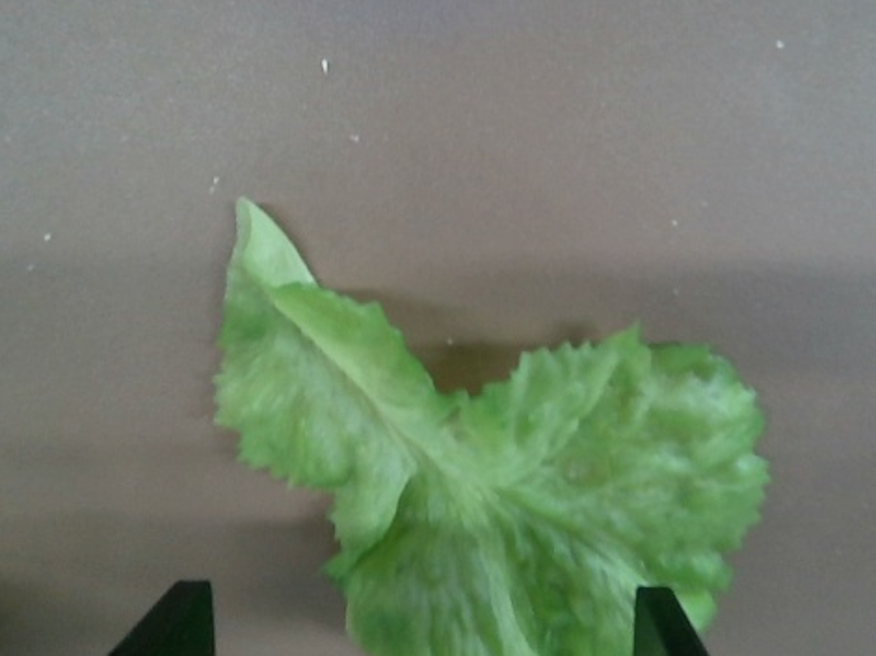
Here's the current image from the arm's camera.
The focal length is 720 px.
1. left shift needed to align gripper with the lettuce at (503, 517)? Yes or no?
No.
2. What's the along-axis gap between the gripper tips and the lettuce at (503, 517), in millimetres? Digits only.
29
